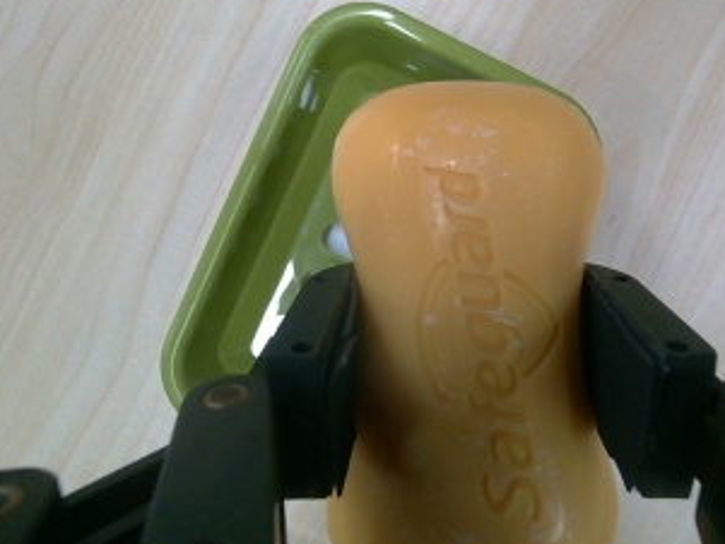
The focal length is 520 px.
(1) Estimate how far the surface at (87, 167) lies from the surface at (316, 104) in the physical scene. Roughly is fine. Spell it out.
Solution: eight centimetres
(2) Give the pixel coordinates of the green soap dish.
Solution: (256, 261)
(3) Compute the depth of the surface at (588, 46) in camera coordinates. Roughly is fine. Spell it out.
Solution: seventeen centimetres
